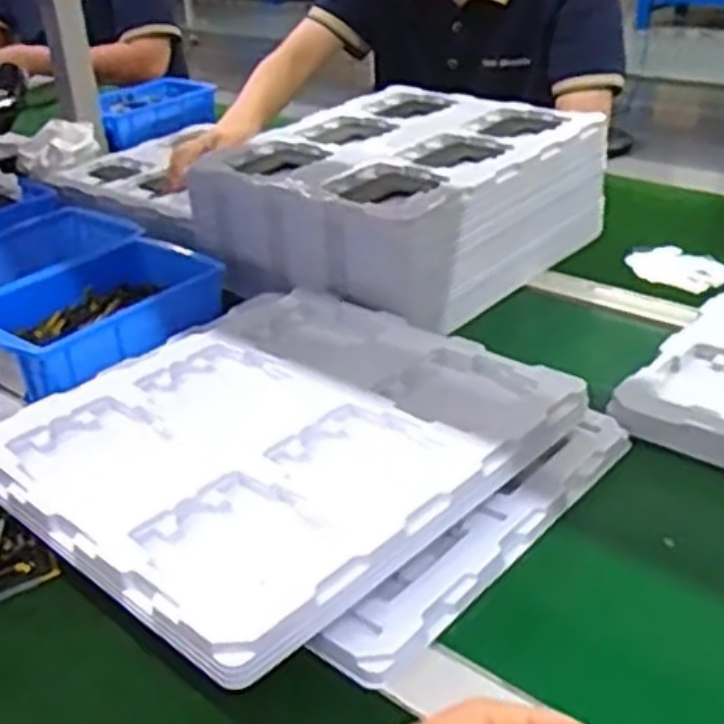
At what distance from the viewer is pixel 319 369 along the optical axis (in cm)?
68.3

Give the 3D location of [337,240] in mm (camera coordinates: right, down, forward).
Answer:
(-21, -102, 788)

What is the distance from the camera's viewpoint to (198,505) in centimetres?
54.8

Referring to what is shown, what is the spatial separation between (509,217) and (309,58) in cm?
52.3

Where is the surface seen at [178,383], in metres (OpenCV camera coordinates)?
(-0.132, 0.015, 0.677)

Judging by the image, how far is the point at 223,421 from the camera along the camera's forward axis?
625 mm

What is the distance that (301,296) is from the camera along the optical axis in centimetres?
78.0

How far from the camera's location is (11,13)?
1.692 metres

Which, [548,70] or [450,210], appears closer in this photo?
[450,210]

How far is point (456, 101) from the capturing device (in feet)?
3.225

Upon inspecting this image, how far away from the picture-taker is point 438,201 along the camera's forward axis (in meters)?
0.755

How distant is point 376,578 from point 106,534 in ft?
0.489

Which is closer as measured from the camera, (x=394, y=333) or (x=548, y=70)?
(x=394, y=333)

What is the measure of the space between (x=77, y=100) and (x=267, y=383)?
0.706 metres

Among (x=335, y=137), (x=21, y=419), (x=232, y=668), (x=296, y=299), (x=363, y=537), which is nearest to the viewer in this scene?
(x=232, y=668)

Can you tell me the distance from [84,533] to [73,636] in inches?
2.24

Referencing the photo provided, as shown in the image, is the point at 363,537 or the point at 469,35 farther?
the point at 469,35

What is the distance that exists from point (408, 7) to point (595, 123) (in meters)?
0.436

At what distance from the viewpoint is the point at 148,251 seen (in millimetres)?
857

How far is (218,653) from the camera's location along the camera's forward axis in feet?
1.478

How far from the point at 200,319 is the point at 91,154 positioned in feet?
1.591

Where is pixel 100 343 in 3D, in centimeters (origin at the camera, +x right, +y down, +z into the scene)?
(-20.1, -1.4, 72.3)

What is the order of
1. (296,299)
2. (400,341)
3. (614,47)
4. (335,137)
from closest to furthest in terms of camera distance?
(400,341)
(296,299)
(335,137)
(614,47)
